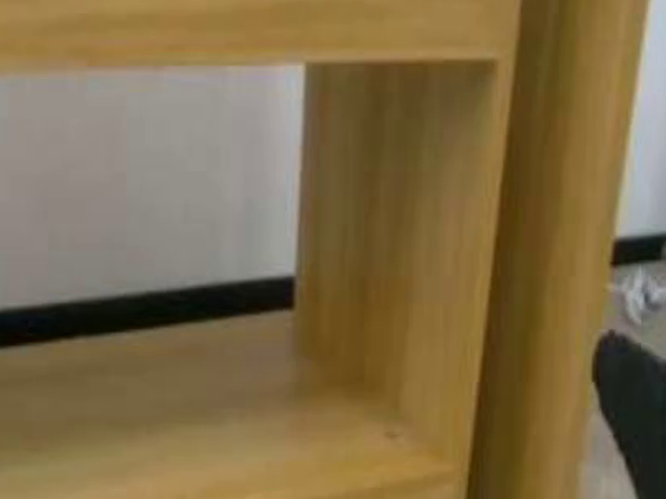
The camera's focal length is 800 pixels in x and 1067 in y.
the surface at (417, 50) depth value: 72.5 cm.
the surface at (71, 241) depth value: 127.6 cm.
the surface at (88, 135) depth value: 126.5 cm.
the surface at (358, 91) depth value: 95.9 cm.
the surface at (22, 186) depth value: 122.7 cm.
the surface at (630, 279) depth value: 168.3 cm.
